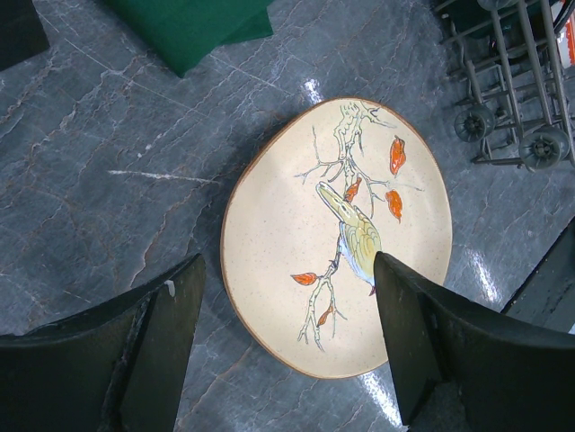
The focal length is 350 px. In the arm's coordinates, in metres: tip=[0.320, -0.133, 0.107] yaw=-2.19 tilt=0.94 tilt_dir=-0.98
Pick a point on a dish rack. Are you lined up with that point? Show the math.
Dish rack: at (542, 139)
Going straight down, the gripper lands at: (237, 245)
Offset right in the picture ≈ 0.223 m
Offset up in the picture ≈ 0.074 m
Picture right, in the arm's axes = (cos(yaw), sin(yaw)) = (cos(-2.19), sin(-2.19)) = (-0.580, -0.814)
Picture up, in the arm's axes = (-sin(yaw), cos(yaw)) = (0.814, -0.580)
Move = offset right × picture right + offset up × picture up = 0.223 × (-0.580, -0.814) + 0.074 × (0.814, -0.580) = (-0.069, -0.224) m
New position = tip + move = (0.320, -0.133) + (-0.069, -0.224) = (0.251, -0.357) m
Length of the move = √((-0.069)² + (-0.224)²) = 0.234 m
Lined up (within 0.02 m)? 0.234 ≥ 0.02, so no
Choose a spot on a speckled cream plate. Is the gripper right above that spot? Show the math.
Speckled cream plate: at (346, 186)
Going straight down, the gripper lands at: (237, 245)
Offset right in the picture ≈ 0.091 m
Offset up in the picture ≈ 0.039 m
Picture right, in the arm's axes = (cos(yaw), sin(yaw)) = (cos(-2.19), sin(-2.19)) = (-0.580, -0.814)
Picture up, in the arm's axes = (-sin(yaw), cos(yaw)) = (0.814, -0.580)
Move = offset right × picture right + offset up × picture up = 0.091 × (-0.580, -0.814) + 0.039 × (0.814, -0.580) = (-0.021, -0.097) m
New position = tip + move = (0.320, -0.133) + (-0.021, -0.097) = (0.299, -0.230) m
Length of the move = √((-0.021)² + (-0.097)²) = 0.099 m
Lined up (within 0.02 m)? 0.099 ≥ 0.02, so no
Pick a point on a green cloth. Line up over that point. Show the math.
Green cloth: at (182, 29)
Going straight down, the gripper lands at: (237, 245)
Offset right in the picture ≈ -0.032 m
Offset up in the picture ≈ 0.127 m
Picture right, in the arm's axes = (cos(yaw), sin(yaw)) = (cos(-2.19), sin(-2.19)) = (-0.580, -0.814)
Picture up, in the arm's axes = (-sin(yaw), cos(yaw)) = (0.814, -0.580)
Move = offset right × picture right + offset up × picture up = -0.032 × (-0.580, -0.814) + 0.127 × (0.814, -0.580) = (0.122, -0.048) m
New position = tip + move = (0.320, -0.133) + (0.122, -0.048) = (0.442, -0.181) m
Length of the move = √(0.122² + (-0.048)²) = 0.131 m
Lined up to begin with (within 0.02 m)? 0.131 ≥ 0.02, so no
